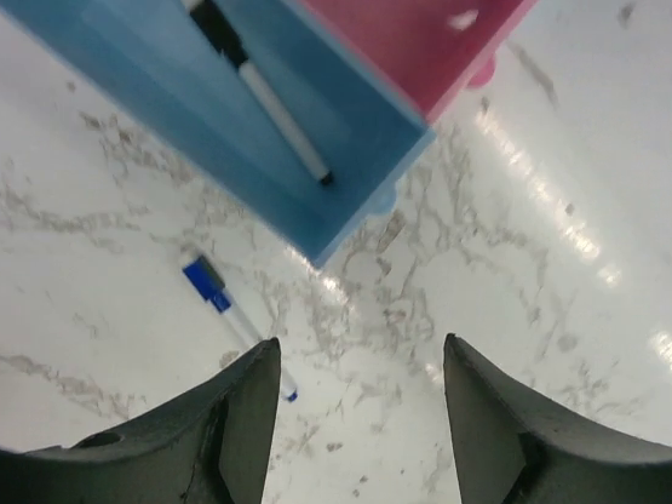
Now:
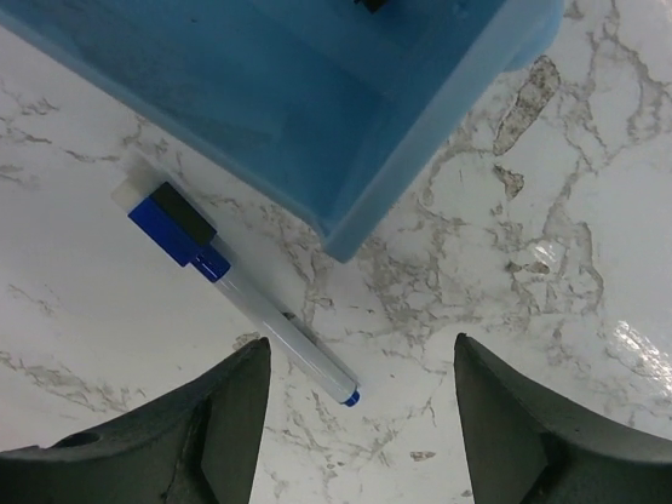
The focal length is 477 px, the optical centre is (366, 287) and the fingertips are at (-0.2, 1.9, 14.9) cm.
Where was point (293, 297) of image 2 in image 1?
[264, 329]
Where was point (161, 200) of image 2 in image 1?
[202, 263]
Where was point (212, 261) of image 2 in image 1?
[221, 300]
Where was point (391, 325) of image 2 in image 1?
[320, 347]
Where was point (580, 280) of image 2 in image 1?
[422, 322]
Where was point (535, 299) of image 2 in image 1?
[400, 332]
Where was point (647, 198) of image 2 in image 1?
[448, 278]
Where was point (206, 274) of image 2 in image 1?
[217, 307]
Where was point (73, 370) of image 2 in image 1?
[96, 380]
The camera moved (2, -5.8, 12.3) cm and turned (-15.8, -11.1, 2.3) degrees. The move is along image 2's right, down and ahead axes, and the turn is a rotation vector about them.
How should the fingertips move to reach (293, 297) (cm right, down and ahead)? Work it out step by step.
In image 1: (264, 329)
Lens distortion: small
With the camera's turn undone = (264, 329) rotated by (15.8, 11.1, -2.3) degrees = (357, 199)
Shift in y = 199 − 297 = -98 px
Pixels from centre = 199 − 287 = -88 px
Depth = (focal length × move down − pixels from centre × move ahead) / shift = (477 × (-5.8) − (-88) × 12.3) / (-98) = (-2766.6 − (-1082.4)) / (-98) = -1684.2 / (-98) = 17.2 cm
Right of the camera = (x − centre x) × depth / focal length = (293 − 366) × 17.2 / 477 = -2.6 cm
Down from the camera = (y − centre y) × depth / focal length = (297 − 287) × 17.2 / 477 = 0.4 cm
From the fingertips = (right, down, depth) − fingertips = (-2.6, 0.4, 17.2) − (-0.2, 1.9, 14.9) = (-2.4, -1.5, 2.3) cm
Would closing now pinch that exact spot? no
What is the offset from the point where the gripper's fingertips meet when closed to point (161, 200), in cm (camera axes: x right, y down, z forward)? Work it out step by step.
In image 1: (202, 263)
Lens distortion: small
With the camera's turn undone = (202, 263) rotated by (15.8, 11.1, -2.3) degrees = (291, 135)
Shift in x = 291 − 161 = 130 px
Pixels from centre = 291 − 366 = -75 px
Depth = (focal length × move right − pixels from centre × move ahead) / shift = (477 × 2 − (-75) × 12.3) / 130 = (954 − (-922.5)) / 130 = 1876.5 / 130 = 14.4 cm
Right of the camera = (x − centre x) × depth / focal length = (161 − 366) × 14.4 / 477 = -6.2 cm
Down from the camera = (y − centre y) × depth / focal length = (200 − 287) × 14.4 / 477 = -2.6 cm
From the fingertips = (right, down, depth) − fingertips = (-6.2, -2.6, 14.4) − (-0.2, 1.9, 14.9) = (-6.0, -4.5, -0.5) cm
Would closing now pinch that exact spot? no
